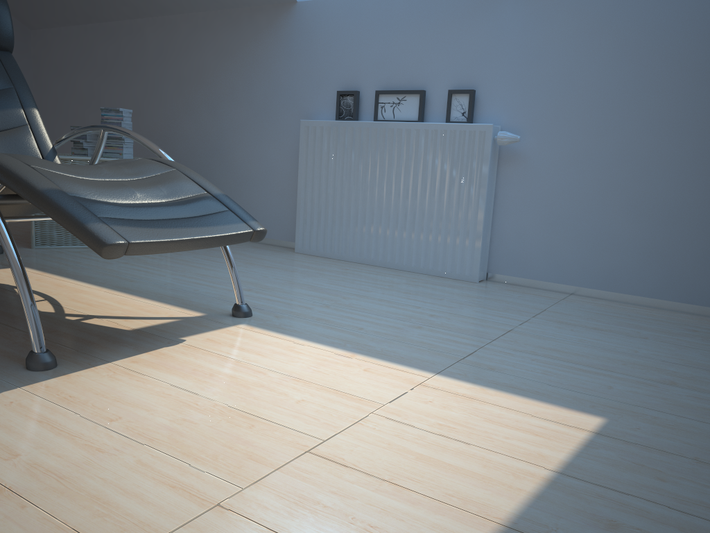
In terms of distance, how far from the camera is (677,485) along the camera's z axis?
3.95 ft

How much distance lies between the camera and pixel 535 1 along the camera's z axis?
117 inches

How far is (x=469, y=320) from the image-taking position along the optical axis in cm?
238

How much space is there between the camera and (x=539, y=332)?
7.45 feet

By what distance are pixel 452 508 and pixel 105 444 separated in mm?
690

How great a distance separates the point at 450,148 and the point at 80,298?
1882mm

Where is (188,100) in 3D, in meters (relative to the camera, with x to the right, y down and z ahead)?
(-1.17, -1.16, 4.32)

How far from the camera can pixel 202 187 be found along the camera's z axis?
2.14 metres

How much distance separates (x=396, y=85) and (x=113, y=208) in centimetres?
209

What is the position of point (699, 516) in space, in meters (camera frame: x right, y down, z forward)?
(0.62, 0.45, 1.10)

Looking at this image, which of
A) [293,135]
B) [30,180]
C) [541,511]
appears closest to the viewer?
[541,511]

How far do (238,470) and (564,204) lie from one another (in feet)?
7.61

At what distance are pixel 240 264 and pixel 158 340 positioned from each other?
55.3 inches

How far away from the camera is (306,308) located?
2.42 metres

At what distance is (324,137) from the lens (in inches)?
141

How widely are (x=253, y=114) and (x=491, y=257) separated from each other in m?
1.84

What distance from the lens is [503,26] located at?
3061 mm

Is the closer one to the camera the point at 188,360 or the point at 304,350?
the point at 188,360

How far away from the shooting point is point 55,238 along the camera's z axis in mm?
3429

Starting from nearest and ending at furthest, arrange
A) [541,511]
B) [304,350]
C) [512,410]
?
1. [541,511]
2. [512,410]
3. [304,350]

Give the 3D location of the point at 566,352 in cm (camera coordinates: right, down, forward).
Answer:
(71, 29, 205)

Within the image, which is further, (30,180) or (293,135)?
(293,135)

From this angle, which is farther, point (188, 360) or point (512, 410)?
point (188, 360)
